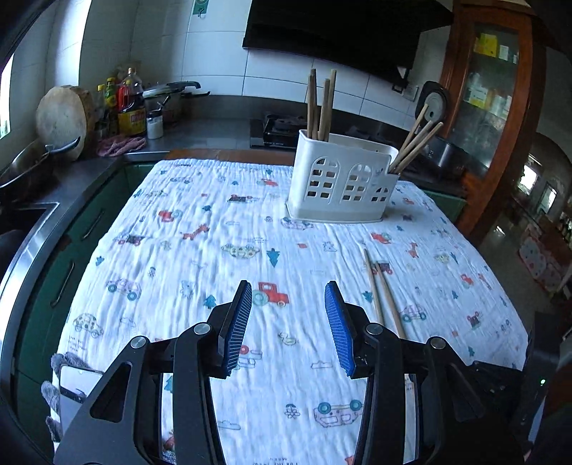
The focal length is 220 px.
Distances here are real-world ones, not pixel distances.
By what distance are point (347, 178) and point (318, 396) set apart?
0.30m

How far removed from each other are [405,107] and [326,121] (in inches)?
47.90

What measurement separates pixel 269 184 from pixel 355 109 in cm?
94.5

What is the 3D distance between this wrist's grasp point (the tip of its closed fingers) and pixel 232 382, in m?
0.12

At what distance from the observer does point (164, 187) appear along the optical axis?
0.39 meters

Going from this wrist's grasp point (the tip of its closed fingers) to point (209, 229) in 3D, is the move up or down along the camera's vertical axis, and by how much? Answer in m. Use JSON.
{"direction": "up", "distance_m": 0.037}

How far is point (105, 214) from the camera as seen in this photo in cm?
48.5

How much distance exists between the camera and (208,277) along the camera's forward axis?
0.26 m

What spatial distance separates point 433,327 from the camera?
0.24 meters

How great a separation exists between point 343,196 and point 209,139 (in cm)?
56.4

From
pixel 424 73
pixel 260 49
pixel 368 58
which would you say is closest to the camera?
pixel 260 49

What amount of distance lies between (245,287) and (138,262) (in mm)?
224

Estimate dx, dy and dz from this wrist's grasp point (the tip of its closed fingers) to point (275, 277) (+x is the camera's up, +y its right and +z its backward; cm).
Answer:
(-2.3, -1.6, -14.2)

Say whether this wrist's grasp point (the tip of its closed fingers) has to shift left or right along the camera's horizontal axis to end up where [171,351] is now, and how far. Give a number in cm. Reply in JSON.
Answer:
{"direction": "left", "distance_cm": 4.5}

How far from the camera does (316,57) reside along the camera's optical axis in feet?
2.68

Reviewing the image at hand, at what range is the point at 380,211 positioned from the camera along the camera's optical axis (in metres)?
0.41

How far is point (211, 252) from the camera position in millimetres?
287

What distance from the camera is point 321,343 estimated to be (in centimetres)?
21.3

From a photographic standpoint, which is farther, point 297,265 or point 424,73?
point 424,73

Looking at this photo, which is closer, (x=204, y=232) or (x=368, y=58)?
(x=204, y=232)

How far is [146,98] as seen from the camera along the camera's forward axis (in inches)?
25.81

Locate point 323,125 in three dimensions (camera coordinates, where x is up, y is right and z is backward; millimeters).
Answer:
(143, 46, -272)

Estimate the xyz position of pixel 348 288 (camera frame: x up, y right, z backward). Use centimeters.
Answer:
(-7.5, 7.8, -27.7)

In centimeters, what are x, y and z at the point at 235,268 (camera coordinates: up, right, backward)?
(-4.7, -6.8, -27.4)

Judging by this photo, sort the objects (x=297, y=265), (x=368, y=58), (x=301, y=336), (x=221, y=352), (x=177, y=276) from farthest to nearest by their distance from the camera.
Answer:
(x=368, y=58)
(x=297, y=265)
(x=177, y=276)
(x=301, y=336)
(x=221, y=352)

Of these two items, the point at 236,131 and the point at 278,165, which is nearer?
the point at 278,165

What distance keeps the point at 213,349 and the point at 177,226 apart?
0.948 ft
